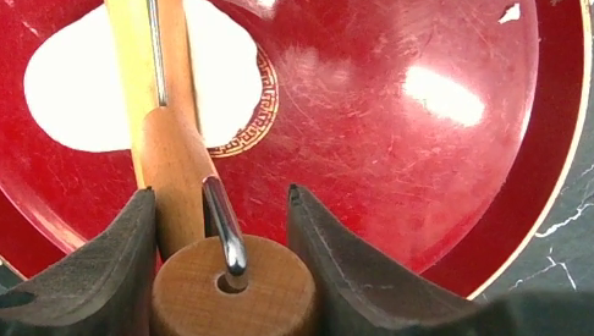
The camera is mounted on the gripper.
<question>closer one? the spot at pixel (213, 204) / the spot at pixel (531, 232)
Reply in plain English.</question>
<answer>Of the spot at pixel (213, 204) and the spot at pixel (531, 232), nearest the camera position is the spot at pixel (213, 204).</answer>
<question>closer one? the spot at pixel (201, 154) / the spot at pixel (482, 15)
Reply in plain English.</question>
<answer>Of the spot at pixel (201, 154) and the spot at pixel (482, 15), nearest the camera position is the spot at pixel (201, 154).</answer>
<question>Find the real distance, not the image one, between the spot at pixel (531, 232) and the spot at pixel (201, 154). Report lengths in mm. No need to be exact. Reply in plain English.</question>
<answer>The vector from the spot at pixel (531, 232) to the spot at pixel (201, 154) has a length of 143 millimetres.</answer>
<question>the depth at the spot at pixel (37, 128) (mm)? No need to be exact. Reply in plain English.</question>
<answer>The spot at pixel (37, 128) has a depth from the camera of 263 millimetres.</answer>
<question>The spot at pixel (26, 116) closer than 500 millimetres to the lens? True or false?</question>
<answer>True</answer>
